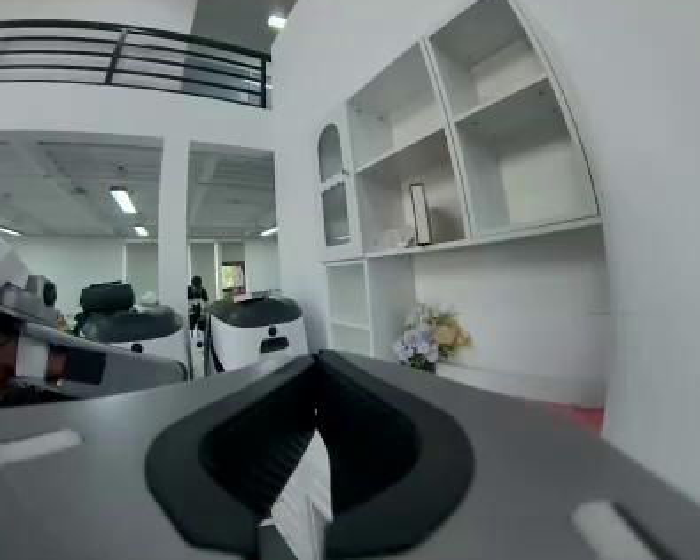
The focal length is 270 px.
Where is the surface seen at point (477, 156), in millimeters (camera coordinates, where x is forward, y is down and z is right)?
(691, -343, 379)

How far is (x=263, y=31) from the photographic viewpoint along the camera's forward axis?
2.317m

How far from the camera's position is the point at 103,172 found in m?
2.348

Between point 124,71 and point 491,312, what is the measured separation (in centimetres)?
334.0

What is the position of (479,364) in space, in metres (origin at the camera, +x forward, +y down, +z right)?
(0.934, 0.311, 0.462)

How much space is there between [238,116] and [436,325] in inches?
94.38

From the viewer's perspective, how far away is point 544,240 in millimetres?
712

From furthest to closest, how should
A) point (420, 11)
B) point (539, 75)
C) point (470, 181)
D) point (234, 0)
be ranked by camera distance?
1. point (234, 0)
2. point (420, 11)
3. point (470, 181)
4. point (539, 75)

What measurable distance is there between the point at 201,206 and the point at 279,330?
133.22 inches

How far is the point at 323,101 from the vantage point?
149.8 centimetres

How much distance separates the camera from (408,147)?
2.571ft

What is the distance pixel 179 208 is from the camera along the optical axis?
1795 millimetres

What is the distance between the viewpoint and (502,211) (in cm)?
75.0

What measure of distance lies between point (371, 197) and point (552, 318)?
2.438ft

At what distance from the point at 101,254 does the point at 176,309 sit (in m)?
4.297

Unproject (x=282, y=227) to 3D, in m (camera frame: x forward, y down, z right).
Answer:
(2.133, -0.424, -0.556)

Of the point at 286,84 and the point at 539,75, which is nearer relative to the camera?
the point at 539,75

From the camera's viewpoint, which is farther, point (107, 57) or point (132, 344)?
point (107, 57)

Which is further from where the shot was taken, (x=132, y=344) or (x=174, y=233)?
(x=174, y=233)

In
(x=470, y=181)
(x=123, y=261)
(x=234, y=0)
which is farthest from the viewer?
(x=123, y=261)

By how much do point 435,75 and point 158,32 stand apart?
3.080m

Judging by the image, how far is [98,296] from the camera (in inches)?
39.30

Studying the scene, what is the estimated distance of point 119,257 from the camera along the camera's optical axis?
4.272 m
